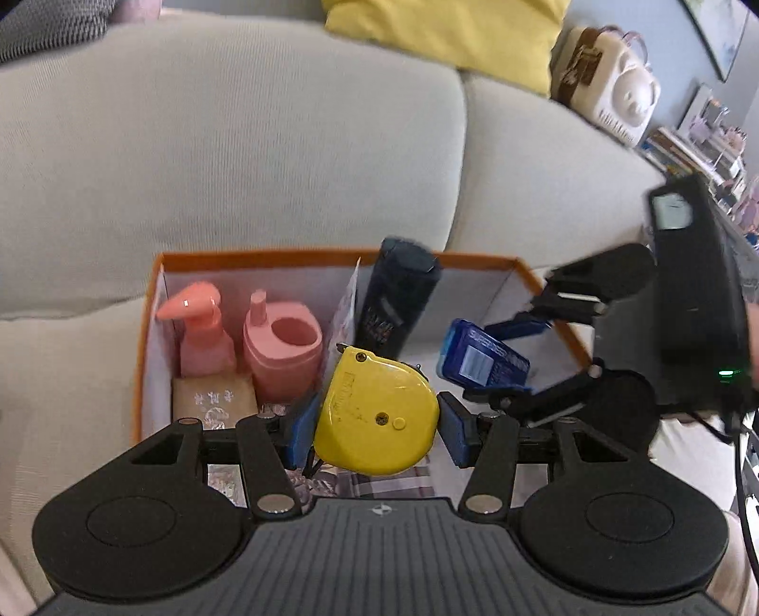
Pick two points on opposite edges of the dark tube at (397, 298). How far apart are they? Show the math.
Physical span ≈ 4.0 cm
Opposite edges: (366, 287), (425, 309)
Span in the image = √((425 - 366)² + (309 - 287)²) = 63 px
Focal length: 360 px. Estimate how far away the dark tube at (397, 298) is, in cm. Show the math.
Distance = focal length × physical span / span in the image = 360 × 4.0 / 63 = 22.9 cm
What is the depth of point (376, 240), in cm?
42.3
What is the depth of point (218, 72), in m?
0.262
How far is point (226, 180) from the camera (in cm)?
31.6
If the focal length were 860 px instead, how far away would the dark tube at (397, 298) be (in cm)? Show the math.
Distance = focal length × physical span / span in the image = 860 × 4.0 / 63 = 54.6 cm
